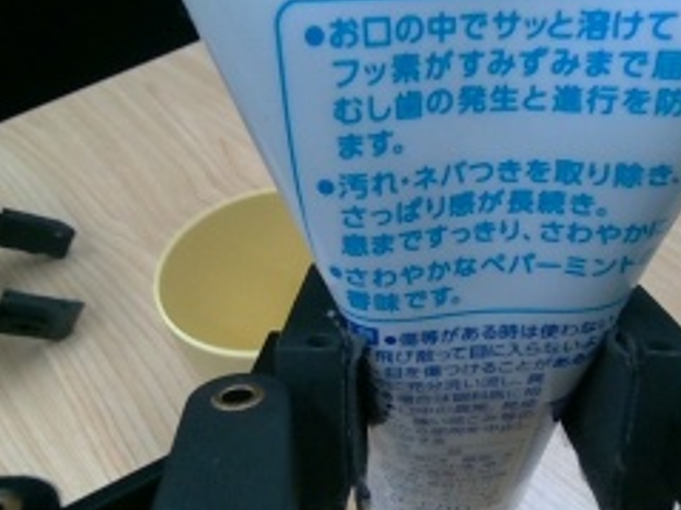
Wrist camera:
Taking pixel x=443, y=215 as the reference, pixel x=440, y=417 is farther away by 22 millimetres.
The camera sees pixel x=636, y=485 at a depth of 75 millimetres.
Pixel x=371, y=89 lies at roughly 55 millimetres from the camera.
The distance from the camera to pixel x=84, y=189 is 453 millimetres.
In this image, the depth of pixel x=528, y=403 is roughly 84 millimetres.
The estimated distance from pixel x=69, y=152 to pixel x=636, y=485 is 486 millimetres.
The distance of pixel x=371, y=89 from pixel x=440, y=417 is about 50 millimetres.
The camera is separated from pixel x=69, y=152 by 487 millimetres.
